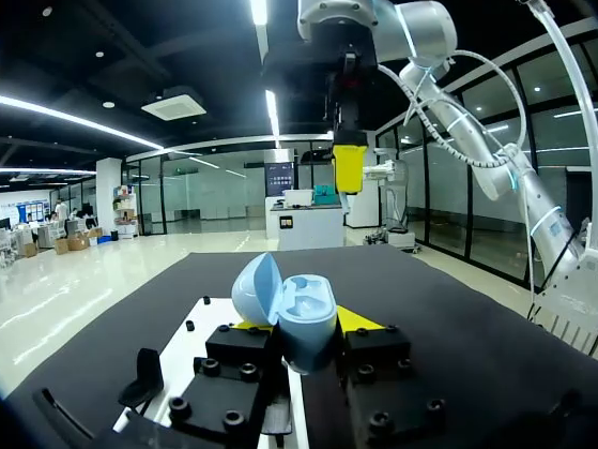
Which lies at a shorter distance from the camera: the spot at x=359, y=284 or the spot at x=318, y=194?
The spot at x=359, y=284.
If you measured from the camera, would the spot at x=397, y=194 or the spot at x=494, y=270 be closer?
The spot at x=494, y=270.
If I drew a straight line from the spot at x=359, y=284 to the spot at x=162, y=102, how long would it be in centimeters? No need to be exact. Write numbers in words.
Three hundred ninety-five centimetres.
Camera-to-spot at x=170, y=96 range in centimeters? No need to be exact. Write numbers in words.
Two hundred seventy-two centimetres.
